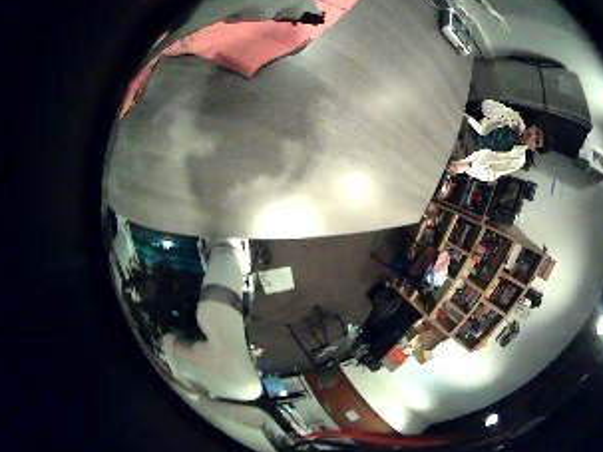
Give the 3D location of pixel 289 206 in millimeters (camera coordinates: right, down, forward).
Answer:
(-23, -36, 288)

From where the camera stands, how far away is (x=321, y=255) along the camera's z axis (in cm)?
139.2

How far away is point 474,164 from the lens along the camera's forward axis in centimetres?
47.6

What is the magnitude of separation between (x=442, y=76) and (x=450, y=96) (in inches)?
3.03

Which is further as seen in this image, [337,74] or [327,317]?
[327,317]

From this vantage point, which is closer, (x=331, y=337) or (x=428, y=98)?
(x=428, y=98)

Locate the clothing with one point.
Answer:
[237,42]

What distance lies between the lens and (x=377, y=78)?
180 millimetres

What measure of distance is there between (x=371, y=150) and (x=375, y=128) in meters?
0.048

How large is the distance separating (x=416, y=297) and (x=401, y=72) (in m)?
2.556

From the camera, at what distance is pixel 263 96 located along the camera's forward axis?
0.193m

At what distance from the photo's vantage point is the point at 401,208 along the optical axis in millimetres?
348

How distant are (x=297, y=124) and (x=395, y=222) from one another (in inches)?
13.84

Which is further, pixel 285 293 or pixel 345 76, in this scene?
pixel 285 293

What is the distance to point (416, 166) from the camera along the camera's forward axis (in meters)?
0.292

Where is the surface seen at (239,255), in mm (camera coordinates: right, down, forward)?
(-160, 76, 398)

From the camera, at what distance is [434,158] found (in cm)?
28.8

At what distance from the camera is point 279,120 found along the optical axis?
0.215m
